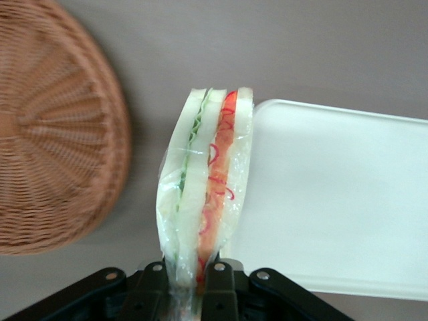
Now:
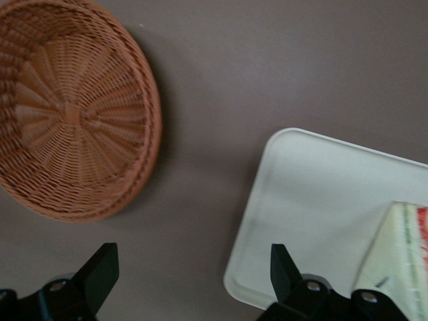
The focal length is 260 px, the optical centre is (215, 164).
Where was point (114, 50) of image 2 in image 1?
[42, 32]
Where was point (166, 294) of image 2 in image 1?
hidden
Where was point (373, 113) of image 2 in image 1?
[350, 72]
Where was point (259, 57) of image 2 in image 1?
[225, 23]
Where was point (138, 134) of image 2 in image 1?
[97, 133]
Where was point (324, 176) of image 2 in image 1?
[309, 145]
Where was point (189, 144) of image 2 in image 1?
[161, 136]
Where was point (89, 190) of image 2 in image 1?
[50, 210]
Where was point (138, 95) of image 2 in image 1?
[87, 87]
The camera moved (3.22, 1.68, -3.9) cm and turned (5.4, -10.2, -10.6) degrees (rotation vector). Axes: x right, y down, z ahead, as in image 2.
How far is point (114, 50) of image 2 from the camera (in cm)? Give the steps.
In image 1: (42, 32)
Lens distortion: small
Without the rotation = (42, 32) rotated by (-5.4, 10.2, 10.6) degrees = (129, 49)
Shift in x = 129 - 114 = 15 px
Pixels from centre = 129 - 215 = -86 px
Depth = (focal length * move right - pixels from centre * move ahead) / shift = (260 * 3.22 - (-86) * (-3.9)) / 15 = (837.2 - 335.4) / 15 = 501.8 / 15 = 33.5 cm
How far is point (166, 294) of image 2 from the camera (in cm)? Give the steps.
In image 1: hidden, so can't triangulate
Depth ≈ 42.2 cm
